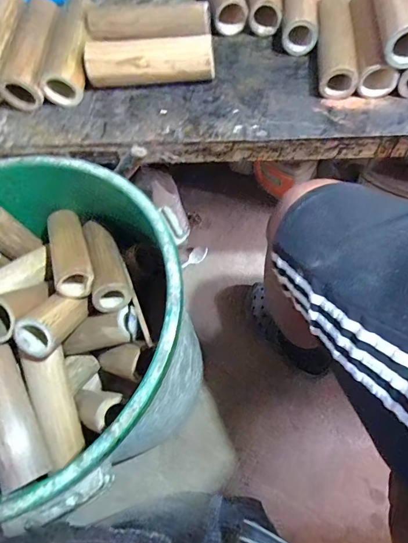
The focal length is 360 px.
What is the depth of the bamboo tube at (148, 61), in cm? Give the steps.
Opposite edges: (84, 65), (214, 58)
Real size ≈ 18.9 cm
Apparent size = sqrt((214 - 84)^2 + (65 - 58)^2) = 130 px
Distance from the camera = focal length * real size / apparent size = 360 * 18.9 / 130 = 52.3 cm
